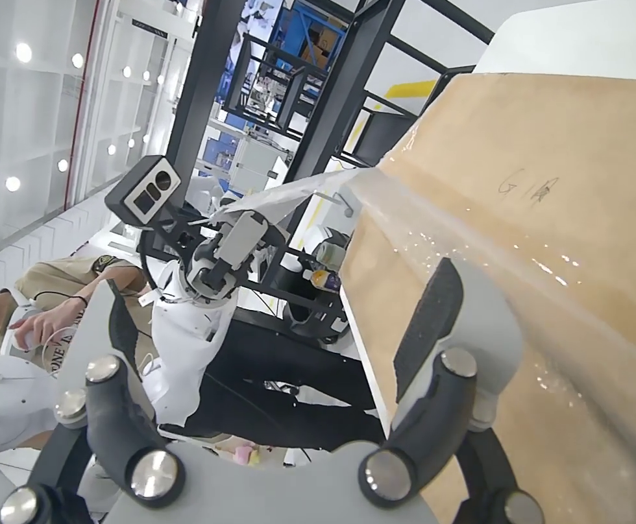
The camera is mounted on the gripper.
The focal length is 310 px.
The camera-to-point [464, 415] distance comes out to 0.072 meters.
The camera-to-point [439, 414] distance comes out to 0.071 meters.
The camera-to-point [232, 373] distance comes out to 0.941 meters.
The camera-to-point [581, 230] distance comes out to 0.151 meters.
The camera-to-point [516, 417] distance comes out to 0.154 meters.
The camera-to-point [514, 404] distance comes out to 0.157 meters.
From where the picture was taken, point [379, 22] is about 0.631 meters away.
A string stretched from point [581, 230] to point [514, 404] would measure 0.086 meters.
